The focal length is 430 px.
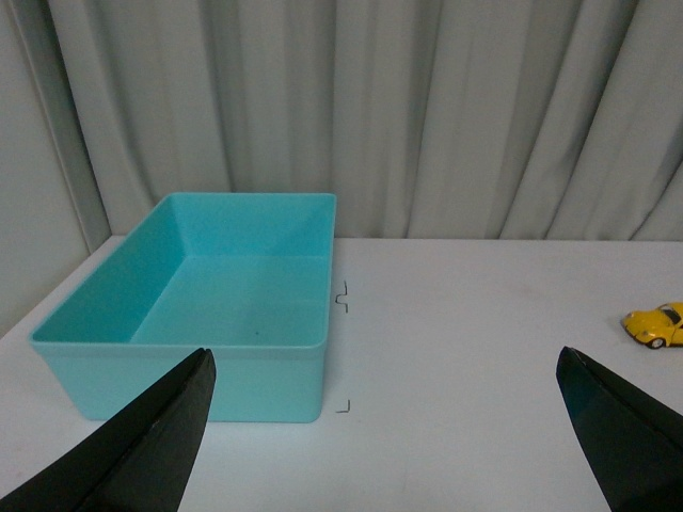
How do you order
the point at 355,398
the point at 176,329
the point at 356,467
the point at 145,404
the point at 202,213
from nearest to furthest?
the point at 145,404 < the point at 356,467 < the point at 355,398 < the point at 176,329 < the point at 202,213

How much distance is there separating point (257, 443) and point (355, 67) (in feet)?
1.464

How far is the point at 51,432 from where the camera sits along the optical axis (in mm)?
378

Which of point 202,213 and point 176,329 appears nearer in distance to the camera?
point 176,329

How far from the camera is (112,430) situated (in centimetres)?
7.2

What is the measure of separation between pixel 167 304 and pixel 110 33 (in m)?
0.346

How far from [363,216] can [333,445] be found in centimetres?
36.3

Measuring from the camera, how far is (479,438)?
380 millimetres

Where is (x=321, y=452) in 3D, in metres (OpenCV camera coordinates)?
(-0.017, 0.164, 0.365)

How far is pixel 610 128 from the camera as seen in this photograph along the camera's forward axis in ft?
1.873

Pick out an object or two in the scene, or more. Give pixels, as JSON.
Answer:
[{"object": "teal bin", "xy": [256, 382]}]

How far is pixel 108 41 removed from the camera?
53.0 cm

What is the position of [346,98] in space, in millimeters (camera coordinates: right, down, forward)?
(7, -214, 557)

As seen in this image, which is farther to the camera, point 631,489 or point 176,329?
point 176,329

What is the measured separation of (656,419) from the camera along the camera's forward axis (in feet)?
0.246

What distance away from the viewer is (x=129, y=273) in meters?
0.489

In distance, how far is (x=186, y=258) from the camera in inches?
24.98

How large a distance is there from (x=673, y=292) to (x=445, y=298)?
0.324 meters
